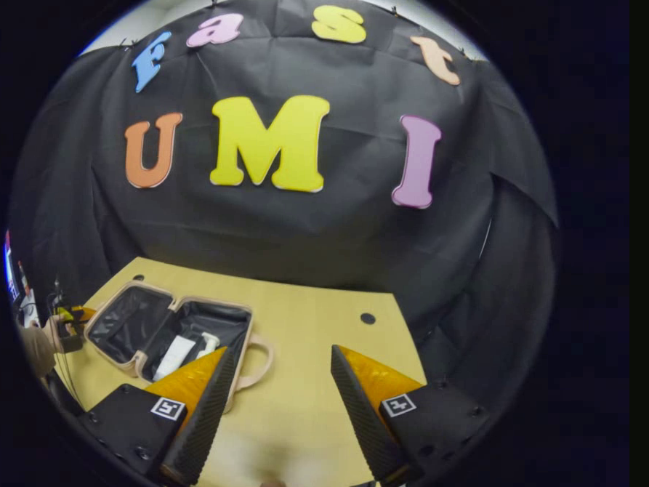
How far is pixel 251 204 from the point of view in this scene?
2.198 feet

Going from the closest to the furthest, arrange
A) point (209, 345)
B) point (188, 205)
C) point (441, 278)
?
point (209, 345) < point (188, 205) < point (441, 278)

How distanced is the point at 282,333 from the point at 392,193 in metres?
0.55

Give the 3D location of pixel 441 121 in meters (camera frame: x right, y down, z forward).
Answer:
(0.401, -0.439, 0.569)

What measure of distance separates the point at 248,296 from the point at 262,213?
30.7 centimetres

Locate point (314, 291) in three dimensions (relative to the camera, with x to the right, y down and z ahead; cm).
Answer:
(-3.2, 18.8, 78.5)

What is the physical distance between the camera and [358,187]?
0.64 meters

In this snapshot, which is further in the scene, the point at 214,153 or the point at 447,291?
the point at 447,291

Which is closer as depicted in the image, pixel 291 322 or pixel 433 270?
pixel 291 322

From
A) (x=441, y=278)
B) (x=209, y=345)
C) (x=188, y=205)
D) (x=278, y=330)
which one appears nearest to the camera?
(x=209, y=345)

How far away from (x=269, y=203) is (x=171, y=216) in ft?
1.30

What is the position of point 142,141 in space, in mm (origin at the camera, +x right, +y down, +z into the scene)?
(-666, -462, 586)

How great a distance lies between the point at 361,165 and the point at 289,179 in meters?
0.21

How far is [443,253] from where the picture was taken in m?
0.78

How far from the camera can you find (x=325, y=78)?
0.51 metres

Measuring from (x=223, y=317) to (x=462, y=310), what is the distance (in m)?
0.98

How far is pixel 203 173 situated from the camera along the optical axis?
0.64 m

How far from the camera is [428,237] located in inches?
29.46

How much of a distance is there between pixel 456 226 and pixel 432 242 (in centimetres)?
12.4

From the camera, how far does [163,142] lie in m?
0.60

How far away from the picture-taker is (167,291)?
1.782 feet

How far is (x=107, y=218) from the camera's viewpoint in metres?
0.71

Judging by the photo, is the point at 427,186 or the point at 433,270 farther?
the point at 433,270
